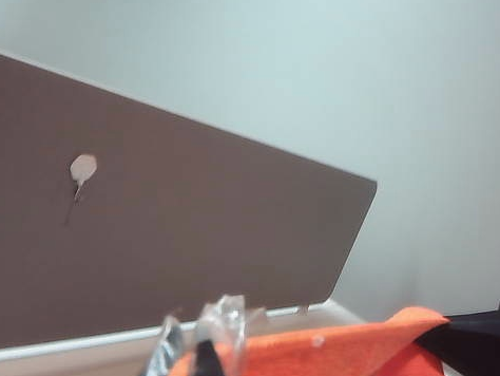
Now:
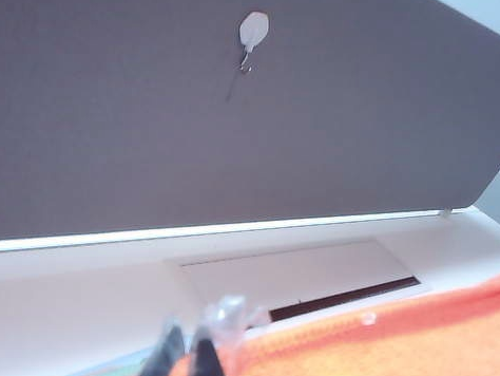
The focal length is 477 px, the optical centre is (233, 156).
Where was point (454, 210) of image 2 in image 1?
[310, 307]
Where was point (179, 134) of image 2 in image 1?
[22, 258]
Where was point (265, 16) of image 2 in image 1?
[93, 157]
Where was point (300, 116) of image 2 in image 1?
[138, 234]
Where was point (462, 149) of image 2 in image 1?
[301, 250]
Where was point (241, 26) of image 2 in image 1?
[71, 166]
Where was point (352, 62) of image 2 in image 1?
[178, 187]
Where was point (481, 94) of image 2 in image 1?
[303, 203]
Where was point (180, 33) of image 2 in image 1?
[16, 175]
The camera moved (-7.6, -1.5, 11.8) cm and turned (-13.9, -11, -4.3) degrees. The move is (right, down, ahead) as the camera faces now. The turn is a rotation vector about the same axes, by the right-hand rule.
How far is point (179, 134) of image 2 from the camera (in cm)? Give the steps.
Match in image 1: (22, 258)
Lens distortion: small
Corrected for the turn = (22, 258) rotated by (13.9, 11, 4.3) degrees = (125, 126)
Shift in x = 125 - 179 = -54 px
Pixels from centre = 125 - 233 = -108 px
Depth = (focal length × move right - pixels from centre × move ahead) / shift = (477 × (-7.6) - (-108) × 11.8) / (-54) = (-3625.2 - (-1274.4)) / (-54) = -2350.8 / (-54) = 43.5 cm
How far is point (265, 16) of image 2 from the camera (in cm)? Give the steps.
Match in image 1: (93, 157)
Lens distortion: small
Corrected for the turn = (93, 157) rotated by (13.9, 11, 4.3) degrees = (190, 34)
Shift in x = 190 - 265 = -75 px
Pixels from centre = 190 - 233 = -43 px
Depth = (focal length × move right - pixels from centre × move ahead) / shift = (477 × (-7.6) - (-43) × 11.8) / (-75) = (-3625.2 - (-507.4)) / (-75) = -3117.8 / (-75) = 41.6 cm
